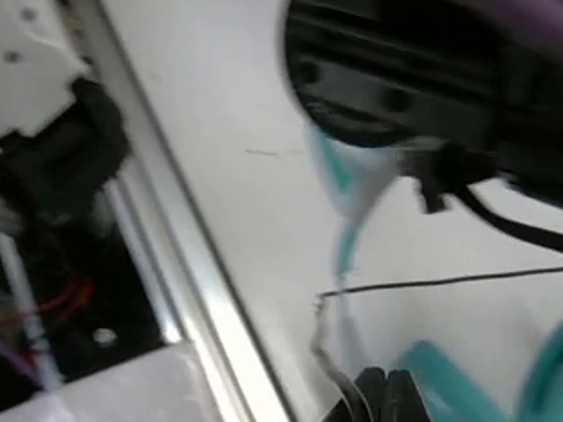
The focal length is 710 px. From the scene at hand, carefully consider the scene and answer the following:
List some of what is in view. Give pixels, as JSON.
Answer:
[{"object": "thin cable", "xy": [486, 276]}]

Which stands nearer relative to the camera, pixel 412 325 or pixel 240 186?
pixel 412 325

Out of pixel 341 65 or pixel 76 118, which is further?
pixel 76 118

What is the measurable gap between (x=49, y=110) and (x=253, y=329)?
0.19 m

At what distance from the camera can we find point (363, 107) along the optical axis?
19.9 cm

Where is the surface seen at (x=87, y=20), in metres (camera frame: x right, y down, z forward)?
(-0.164, -0.162, 0.675)

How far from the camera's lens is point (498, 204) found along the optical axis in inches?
21.54

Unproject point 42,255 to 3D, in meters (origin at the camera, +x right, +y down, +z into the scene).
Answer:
(-0.153, 0.031, 0.495)

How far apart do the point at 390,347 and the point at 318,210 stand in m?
0.12

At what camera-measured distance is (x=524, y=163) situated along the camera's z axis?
17.4 cm

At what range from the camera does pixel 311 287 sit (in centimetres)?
50.8

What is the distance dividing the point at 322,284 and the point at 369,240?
51mm

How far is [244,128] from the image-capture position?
0.59 metres

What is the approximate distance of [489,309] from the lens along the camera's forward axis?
495 millimetres

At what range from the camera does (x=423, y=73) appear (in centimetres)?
17.9

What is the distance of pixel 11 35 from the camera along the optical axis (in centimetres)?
35.0

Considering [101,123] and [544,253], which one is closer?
[101,123]

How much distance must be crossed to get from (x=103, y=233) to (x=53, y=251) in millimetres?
36
